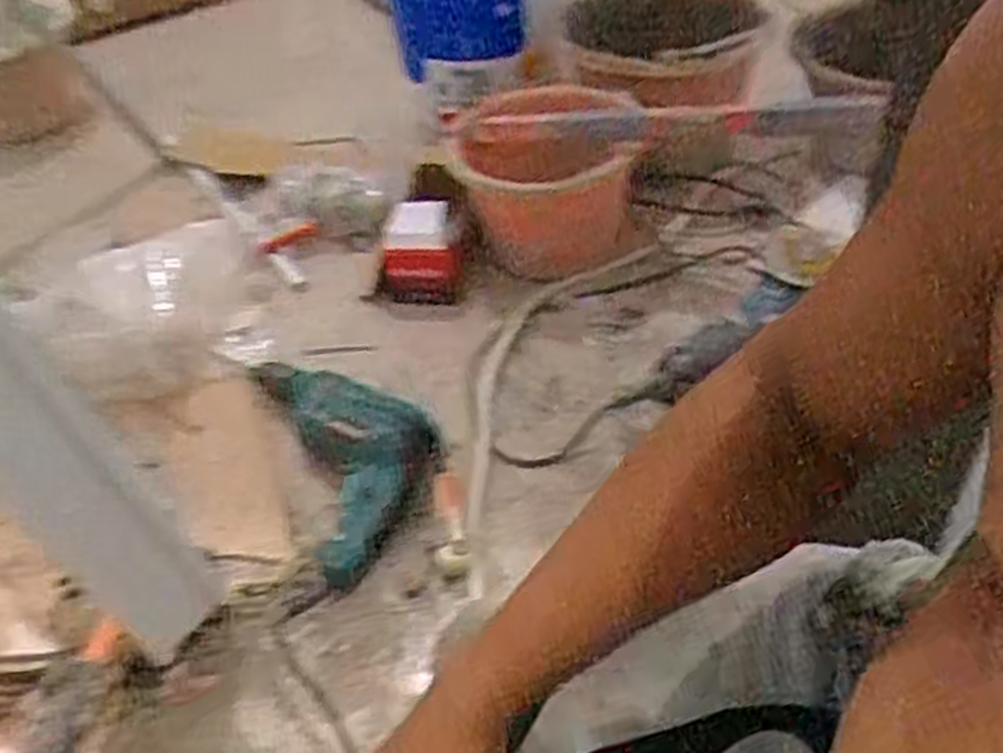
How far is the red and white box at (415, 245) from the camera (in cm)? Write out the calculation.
Edge pixels: (421, 200), (421, 302)
True span ≈ 11.8 cm
Span in pixels = 302 − 200 = 102 px
Focal length ≈ 950 px
Depth = focal length × true span / span in pixels = 950 × 11.8 / 102 = 109.9 cm
